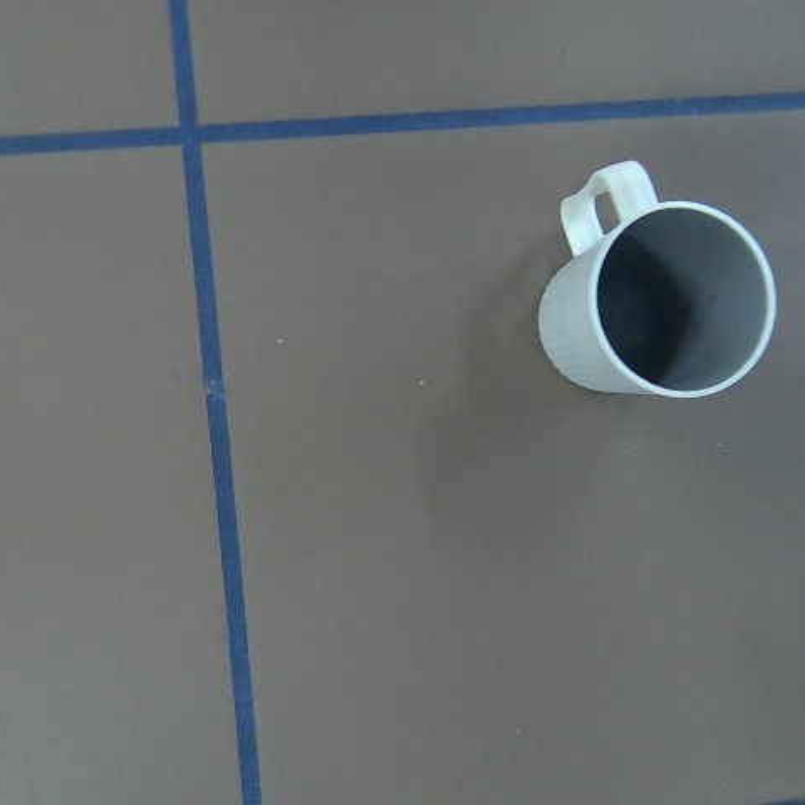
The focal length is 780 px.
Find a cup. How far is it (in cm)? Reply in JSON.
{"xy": [661, 302], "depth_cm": 42.5}
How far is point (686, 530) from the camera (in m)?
0.433
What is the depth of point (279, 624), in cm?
41.5
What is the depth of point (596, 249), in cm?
34.6
